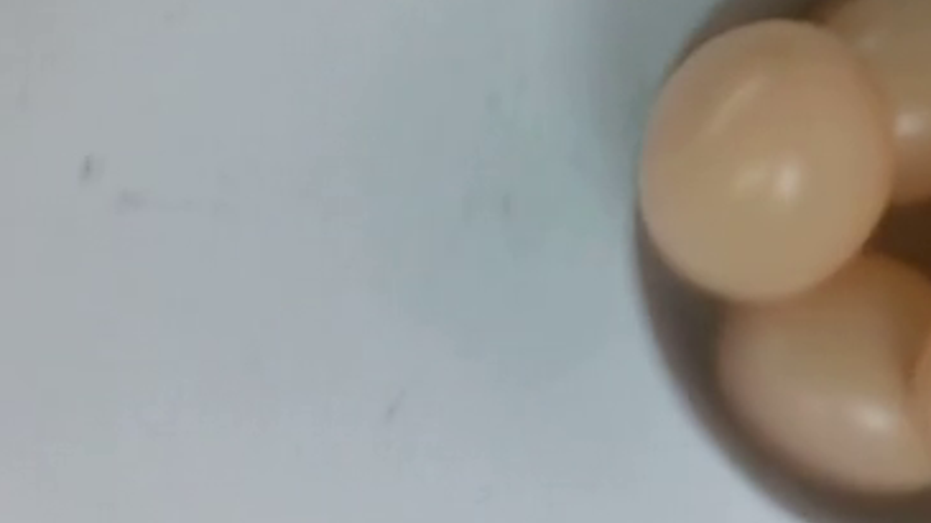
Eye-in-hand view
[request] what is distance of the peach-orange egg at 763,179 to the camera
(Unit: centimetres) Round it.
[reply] Measured from the camera, the peach-orange egg at 763,179 is 25 centimeters away.
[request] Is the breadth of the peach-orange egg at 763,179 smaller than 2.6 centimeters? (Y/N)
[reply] N.
